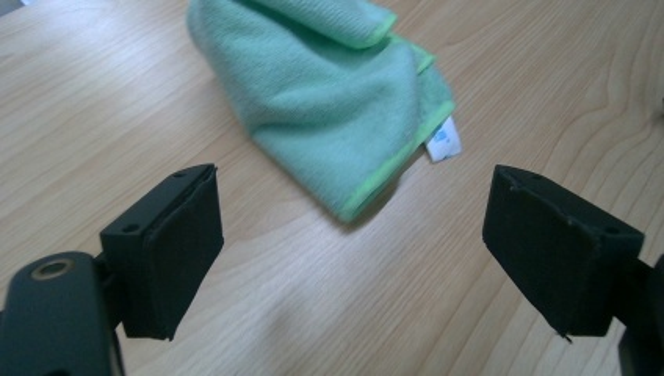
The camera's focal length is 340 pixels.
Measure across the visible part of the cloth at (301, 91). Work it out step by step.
Real size ~ 11.0 cm
Endpoints: (244, 128), (394, 32)
Size in pixels = sqrt((394 - 244)**2 + (128 - 32)**2) = 178 px
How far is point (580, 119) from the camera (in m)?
0.22
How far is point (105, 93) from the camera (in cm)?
21.9
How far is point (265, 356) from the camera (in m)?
0.15
